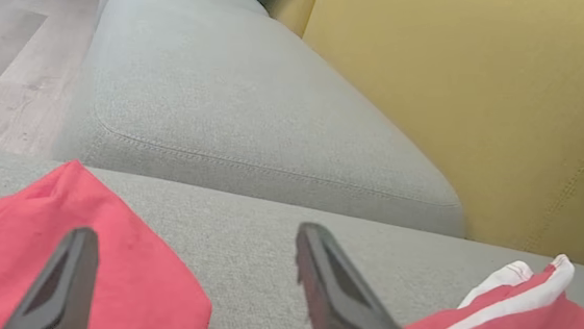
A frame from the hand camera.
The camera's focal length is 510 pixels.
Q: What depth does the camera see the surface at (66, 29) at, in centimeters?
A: 201.3 centimeters.
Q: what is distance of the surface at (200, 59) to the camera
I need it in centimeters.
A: 81.8 centimeters.
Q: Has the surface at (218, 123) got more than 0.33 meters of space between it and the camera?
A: Yes.
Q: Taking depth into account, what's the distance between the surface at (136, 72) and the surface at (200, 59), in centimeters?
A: 14.0 centimeters.
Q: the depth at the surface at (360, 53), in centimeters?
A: 125.2 centimeters.
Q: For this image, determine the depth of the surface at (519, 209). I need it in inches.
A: 29.3 inches.
